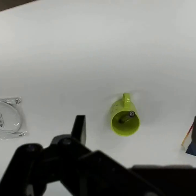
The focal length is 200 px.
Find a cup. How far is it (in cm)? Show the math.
Location: (128, 128)
Endpoints: (117, 100), (129, 135)
Size in pixels = sqrt((129 - 117)**2 + (135 - 100)**2) = 37 px
Real size ~ 11.6 cm
Depth = focal length * real size / size in pixels = 200 * 11.6 / 37 = 62.7 cm
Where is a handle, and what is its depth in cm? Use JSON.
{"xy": [127, 99], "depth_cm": 58.2}
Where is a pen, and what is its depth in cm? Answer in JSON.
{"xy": [131, 114], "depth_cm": 54.8}
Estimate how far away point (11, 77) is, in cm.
63.6
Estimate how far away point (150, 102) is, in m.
0.654
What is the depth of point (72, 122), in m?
0.686
